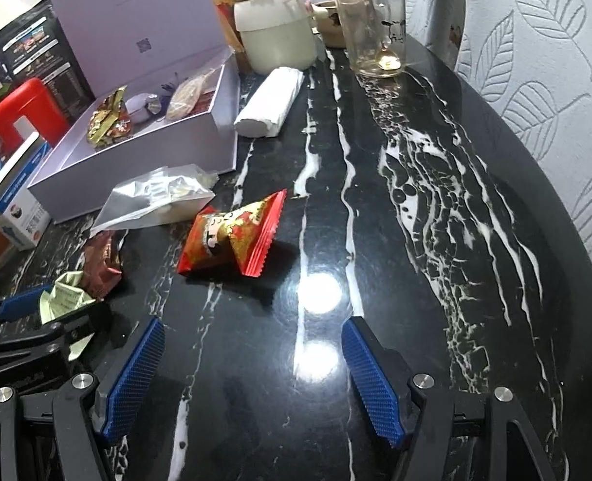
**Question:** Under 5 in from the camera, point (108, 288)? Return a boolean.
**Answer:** False

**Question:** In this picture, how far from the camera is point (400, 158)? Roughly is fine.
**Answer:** 22 cm

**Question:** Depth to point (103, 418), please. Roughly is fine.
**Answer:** 6 cm

